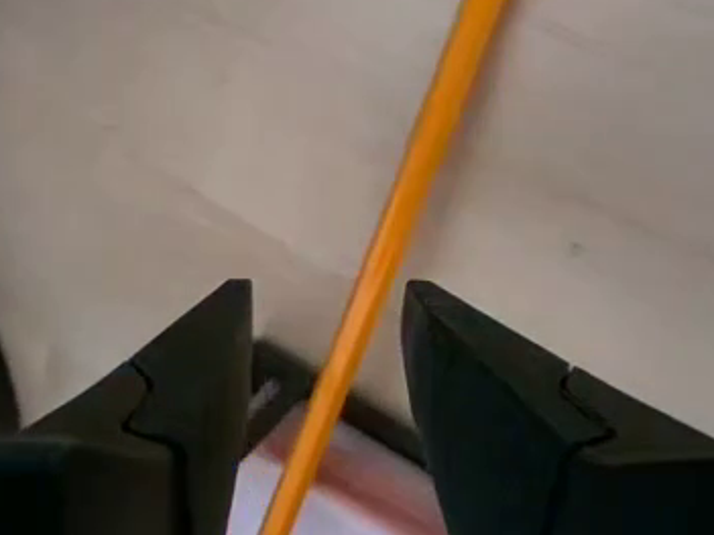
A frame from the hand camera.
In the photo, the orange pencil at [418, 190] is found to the right of the gripper.
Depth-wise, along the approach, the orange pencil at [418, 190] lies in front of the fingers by 3cm.
